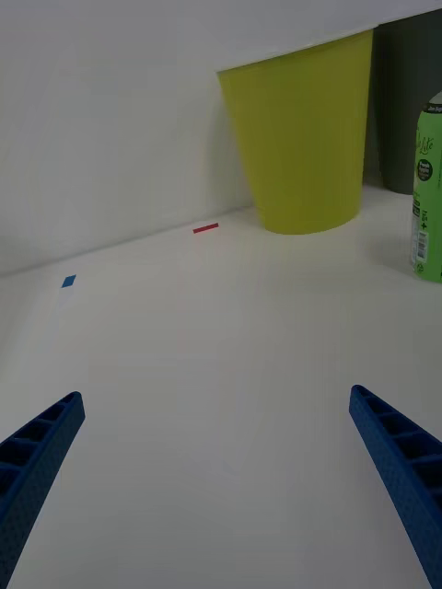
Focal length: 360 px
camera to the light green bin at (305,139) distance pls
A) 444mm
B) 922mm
A)

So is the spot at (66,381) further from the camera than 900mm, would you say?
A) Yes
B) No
B)

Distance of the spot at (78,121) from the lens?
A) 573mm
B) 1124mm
A)

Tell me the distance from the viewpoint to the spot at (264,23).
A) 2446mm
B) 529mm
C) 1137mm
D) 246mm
B)

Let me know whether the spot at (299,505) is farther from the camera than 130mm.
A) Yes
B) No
A)

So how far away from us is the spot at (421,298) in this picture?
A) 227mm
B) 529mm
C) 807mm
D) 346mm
D)

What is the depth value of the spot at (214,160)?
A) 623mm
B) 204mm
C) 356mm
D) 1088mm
A)

